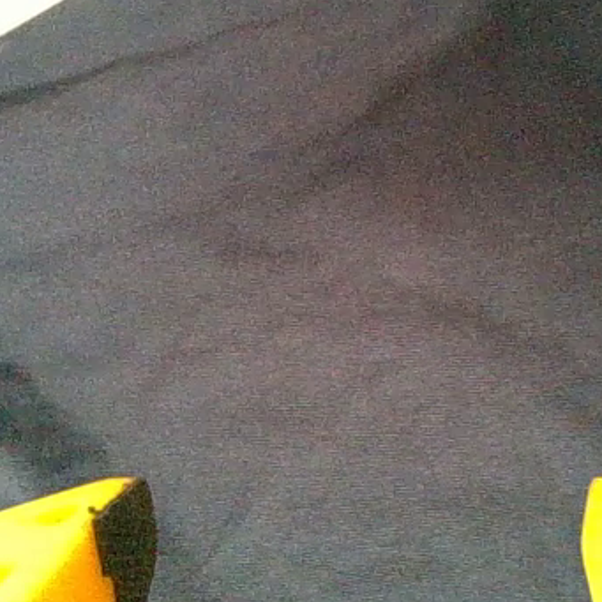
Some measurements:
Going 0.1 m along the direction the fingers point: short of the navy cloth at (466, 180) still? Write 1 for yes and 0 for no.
0
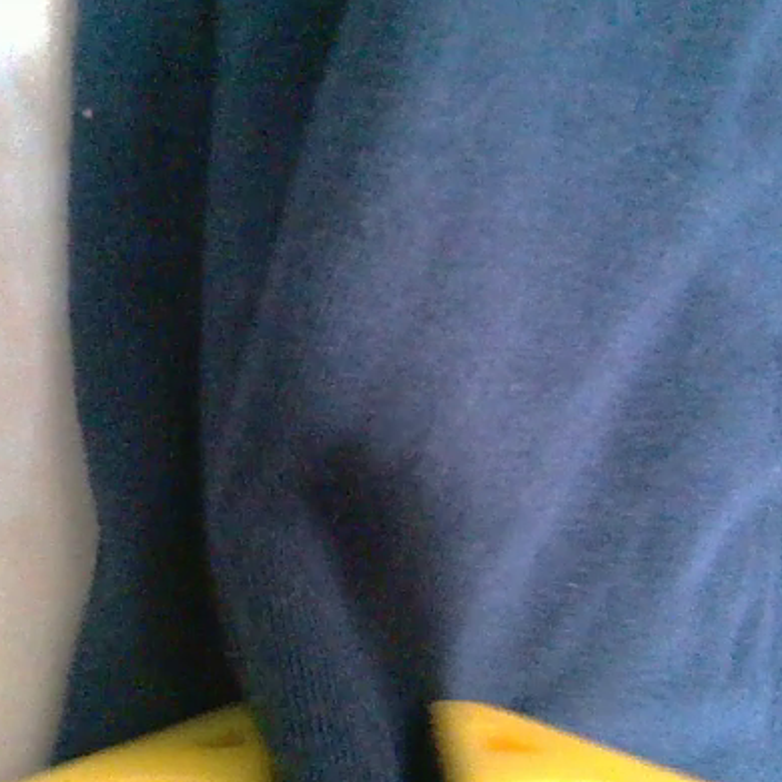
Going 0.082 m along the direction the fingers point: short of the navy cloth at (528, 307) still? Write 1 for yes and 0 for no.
0
